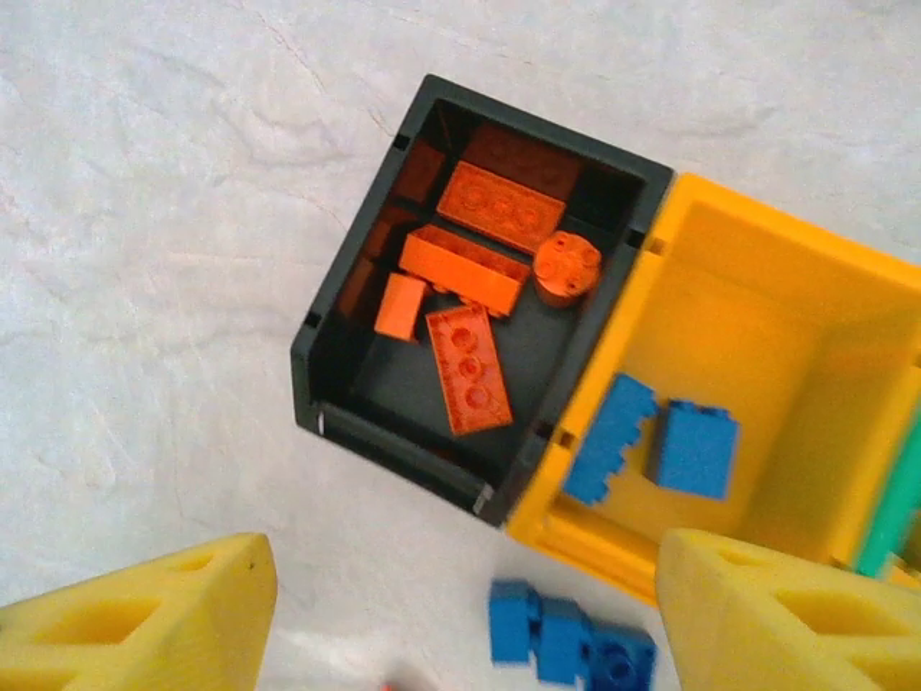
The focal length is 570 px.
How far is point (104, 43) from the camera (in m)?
0.371
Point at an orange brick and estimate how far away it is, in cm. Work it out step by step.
Pixel: (487, 279)
Edges: (406, 244), (518, 293)
Apparent size = sqrt((518 - 406)^2 + (293 - 244)^2) = 122 px
Actual size ≈ 6.3 cm
Depth = focal length * actual size / apparent size = 570 * 6.3 / 122 = 29.4 cm
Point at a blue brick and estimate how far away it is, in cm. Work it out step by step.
Pixel: (695, 438)
Edges: (684, 492), (704, 407)
Apparent size = sqrt((704 - 684)^2 + (492 - 407)^2) = 87 px
Actual size ≈ 4.1 cm
Depth = focal length * actual size / apparent size = 570 * 4.1 / 87 = 26.9 cm
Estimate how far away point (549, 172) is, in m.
0.277
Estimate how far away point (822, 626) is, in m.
0.071
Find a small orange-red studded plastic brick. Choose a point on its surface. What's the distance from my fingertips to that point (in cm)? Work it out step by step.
Where the fingertips would meet: at (462, 560), depth ≈ 9.3 cm
Small orange-red studded plastic brick: at (462, 334), depth ≈ 30.1 cm
Ahead = object depth - fingertip depth = 30.1 - 9.3 = 20.8 cm
Right of the fingertips ≈ 0.3 cm
Down from the fingertips ≈ -4.2 cm
Straight-line distance = sqrt(ahead^2 + right^2 + down^2) = sqrt(20.8^2 + 0.3^2 + (-4.2)^2) = 21.2 cm
